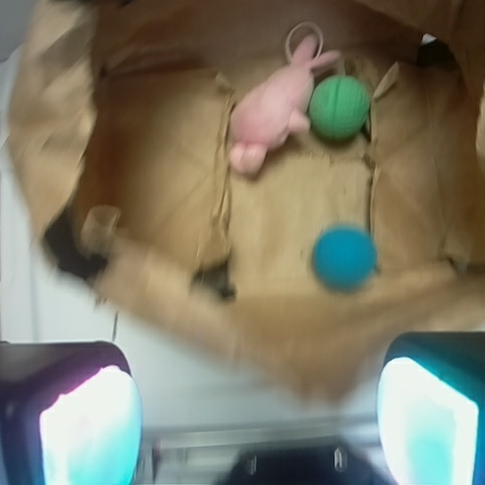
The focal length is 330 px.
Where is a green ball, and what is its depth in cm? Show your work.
Position in the image: (340, 103)
Endpoints: (333, 138), (345, 76)
Size in the image = √((345 - 333)² + (138 - 76)²) = 63 px
True size ≈ 4.0 cm
Distance = focal length × true size / size in the image = 330 × 4.0 / 63 = 21.0 cm
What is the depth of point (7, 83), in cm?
25.2
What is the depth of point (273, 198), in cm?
24.1
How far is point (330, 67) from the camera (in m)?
0.236
